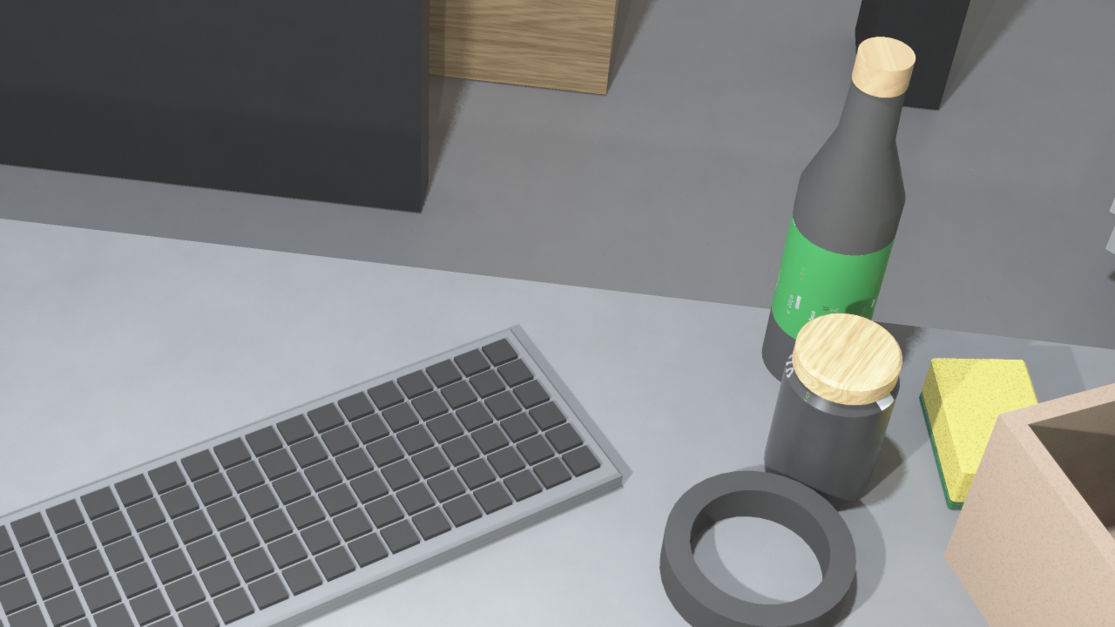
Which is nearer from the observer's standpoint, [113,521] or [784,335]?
[113,521]

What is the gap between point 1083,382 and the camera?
3.269ft

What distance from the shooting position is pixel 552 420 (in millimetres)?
925

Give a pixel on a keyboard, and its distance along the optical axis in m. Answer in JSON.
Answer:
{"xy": [310, 502], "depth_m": 0.872}

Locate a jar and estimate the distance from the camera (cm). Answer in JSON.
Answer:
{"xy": [834, 406], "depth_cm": 85.2}

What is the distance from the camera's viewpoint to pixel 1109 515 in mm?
910

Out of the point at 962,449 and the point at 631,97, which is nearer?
the point at 962,449

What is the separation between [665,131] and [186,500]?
1.36m

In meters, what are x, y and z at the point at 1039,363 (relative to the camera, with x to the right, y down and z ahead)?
(0.303, 0.031, 1.006)

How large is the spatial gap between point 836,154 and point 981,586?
24.6 centimetres

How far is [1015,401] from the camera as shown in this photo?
932mm

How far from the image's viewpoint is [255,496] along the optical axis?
0.87 meters

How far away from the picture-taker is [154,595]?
2.703ft

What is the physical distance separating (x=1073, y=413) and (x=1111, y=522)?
133 millimetres

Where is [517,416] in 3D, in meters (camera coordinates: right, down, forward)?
(-0.023, 0.060, 0.925)

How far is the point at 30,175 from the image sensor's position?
6.545ft

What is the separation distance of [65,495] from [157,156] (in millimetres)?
1158

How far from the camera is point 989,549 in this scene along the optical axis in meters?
0.85

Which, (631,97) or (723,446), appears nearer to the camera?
(723,446)
